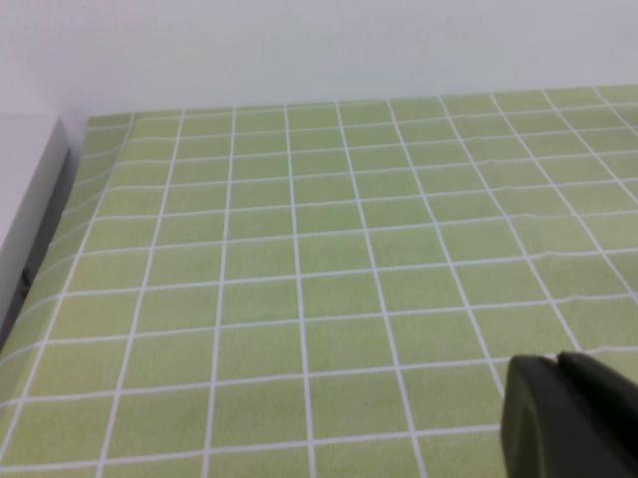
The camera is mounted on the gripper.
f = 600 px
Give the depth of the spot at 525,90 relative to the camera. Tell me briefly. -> The spot at 525,90 sits about 62.9 cm away.
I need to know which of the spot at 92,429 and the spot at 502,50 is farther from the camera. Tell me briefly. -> The more distant is the spot at 502,50.
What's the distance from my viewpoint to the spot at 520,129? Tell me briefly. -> It's 58.6 cm away.
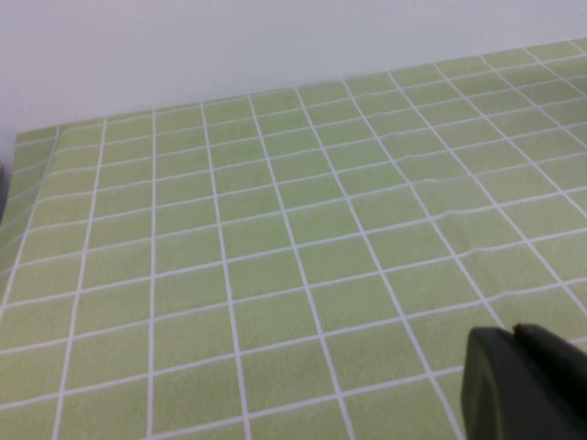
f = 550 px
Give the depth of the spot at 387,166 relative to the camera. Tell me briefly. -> The spot at 387,166 sits about 48.5 cm away.
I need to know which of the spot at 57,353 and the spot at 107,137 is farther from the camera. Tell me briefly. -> The more distant is the spot at 107,137.
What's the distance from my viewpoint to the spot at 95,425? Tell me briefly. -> It's 31.2 cm away.
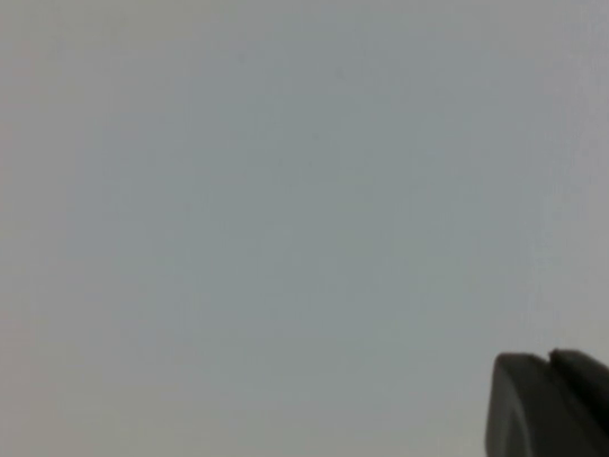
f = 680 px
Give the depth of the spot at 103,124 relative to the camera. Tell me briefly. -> The spot at 103,124 sits about 36.6 cm away.
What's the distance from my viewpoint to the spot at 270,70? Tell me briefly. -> It's 36.5 cm away.
